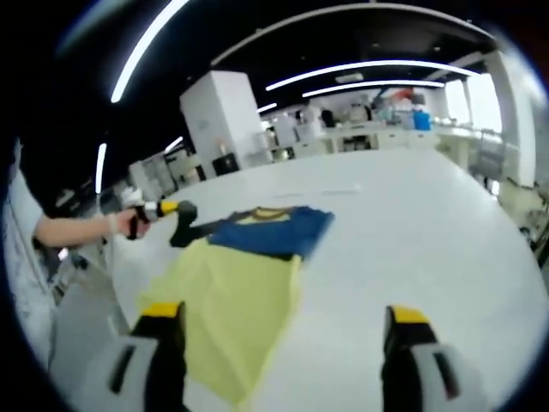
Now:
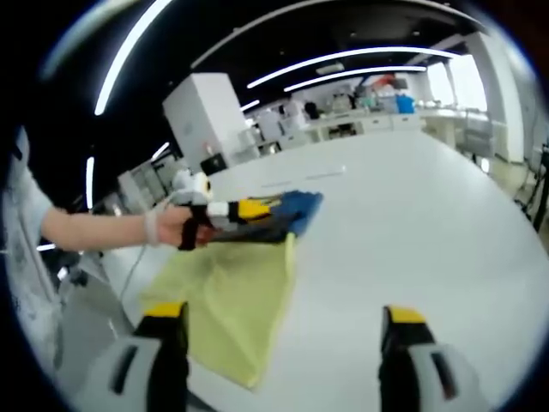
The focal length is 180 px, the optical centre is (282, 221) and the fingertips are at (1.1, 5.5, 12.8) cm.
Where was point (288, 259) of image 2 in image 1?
[293, 278]
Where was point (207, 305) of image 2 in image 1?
[204, 318]
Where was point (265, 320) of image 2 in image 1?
[263, 341]
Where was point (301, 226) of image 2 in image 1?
[309, 245]
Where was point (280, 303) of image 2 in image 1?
[280, 325]
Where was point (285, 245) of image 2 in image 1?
[291, 263]
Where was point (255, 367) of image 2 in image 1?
[248, 389]
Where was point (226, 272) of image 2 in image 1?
[227, 285]
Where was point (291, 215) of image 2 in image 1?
[299, 233]
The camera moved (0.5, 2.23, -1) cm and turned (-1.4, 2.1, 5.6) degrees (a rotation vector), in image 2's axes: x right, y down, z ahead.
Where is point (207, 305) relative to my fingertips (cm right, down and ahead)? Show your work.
In image 1: (204, 318)
Lens distortion: too large to triangulate
Depth by eye ≈ 24.3 cm
Right of the camera ≈ -11.8 cm
Down from the camera ≈ 13.2 cm
From the fingertips = (right, down, depth) - fingertips = (-11.8, 13.2, 24.3) - (1.1, 5.5, 12.8) = (-12.9, 7.7, 11.5) cm
Between the fingers? no
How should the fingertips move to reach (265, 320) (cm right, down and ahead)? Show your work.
In image 1: (263, 341)
Lens distortion: too large to triangulate
Depth by eye ≈ 19.5 cm
Right of the camera ≈ -2.1 cm
Down from the camera ≈ 12.0 cm
From the fingertips = (right, down, depth) - fingertips = (-2.1, 12.0, 19.5) - (1.1, 5.5, 12.8) = (-3.2, 6.5, 6.7) cm
Between the fingers? no
